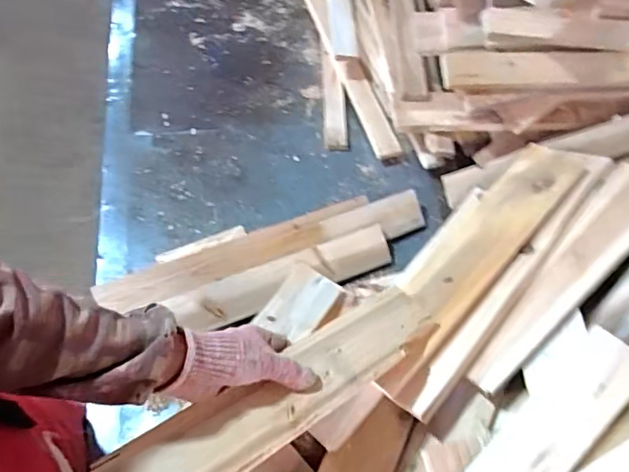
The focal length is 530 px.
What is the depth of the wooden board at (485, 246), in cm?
68.6
